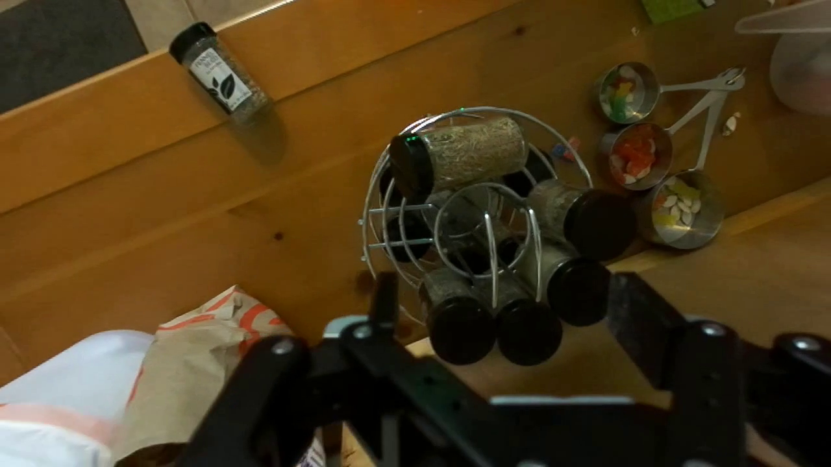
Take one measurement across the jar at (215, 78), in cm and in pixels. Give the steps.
Real size ≈ 3.9 cm
Endpoints: (204, 89), (235, 60)
Apparent size = √((235 - 204)² + (89 - 60)²) = 42 px
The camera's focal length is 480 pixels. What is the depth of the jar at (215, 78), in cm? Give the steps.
Depth = focal length · real size / apparent size = 480 · 3.9 / 42 = 44.6 cm
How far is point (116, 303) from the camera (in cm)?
52.0
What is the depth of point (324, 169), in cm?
50.6
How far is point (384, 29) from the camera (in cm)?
47.6
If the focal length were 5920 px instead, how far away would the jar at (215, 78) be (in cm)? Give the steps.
Depth = focal length · real size / apparent size = 5920 · 3.9 / 42 = 549.7 cm
